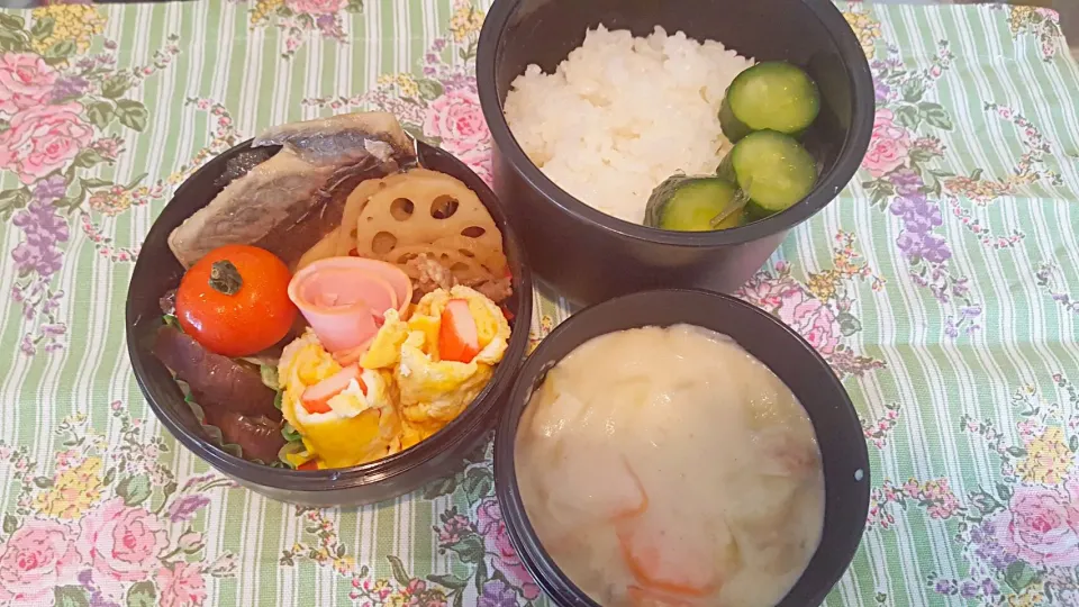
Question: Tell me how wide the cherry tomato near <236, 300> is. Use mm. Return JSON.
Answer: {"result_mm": 31}

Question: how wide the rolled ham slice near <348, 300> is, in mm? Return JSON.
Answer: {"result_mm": 32}

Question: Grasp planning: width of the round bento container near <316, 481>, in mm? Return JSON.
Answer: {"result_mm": 106}

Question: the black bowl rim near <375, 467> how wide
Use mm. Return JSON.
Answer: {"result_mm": 101}

